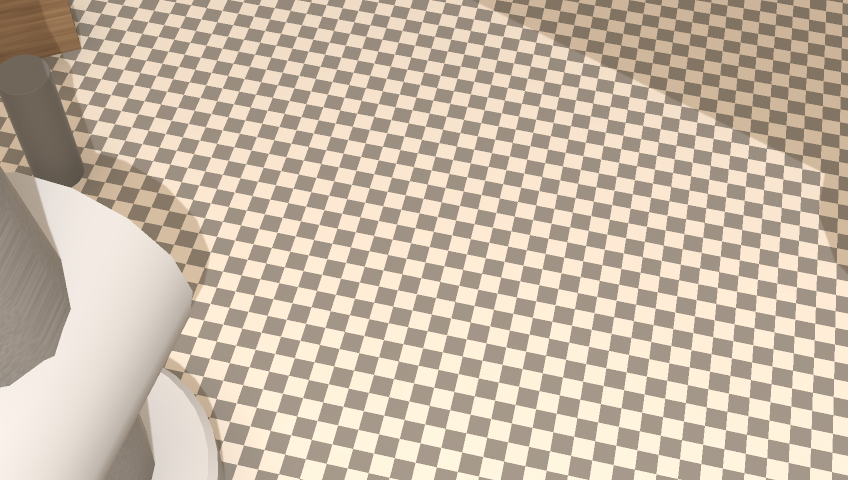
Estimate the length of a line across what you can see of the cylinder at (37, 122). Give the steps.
Real size ~ 2.8 cm
Edges: (15, 131), (65, 113)
Apparent size = sqrt((65 - 15)**2 + (131 - 113)**2) = 53 px
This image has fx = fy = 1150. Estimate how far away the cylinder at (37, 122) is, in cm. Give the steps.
Depth = focal length * real size / apparent size = 1150 * 2.8 / 53 = 60.8 cm
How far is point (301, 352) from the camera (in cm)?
61.3
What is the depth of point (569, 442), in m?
0.587
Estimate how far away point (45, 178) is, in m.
0.659
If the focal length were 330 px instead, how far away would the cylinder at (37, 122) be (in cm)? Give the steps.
Depth = focal length * real size / apparent size = 330 * 2.8 / 53 = 17.4 cm
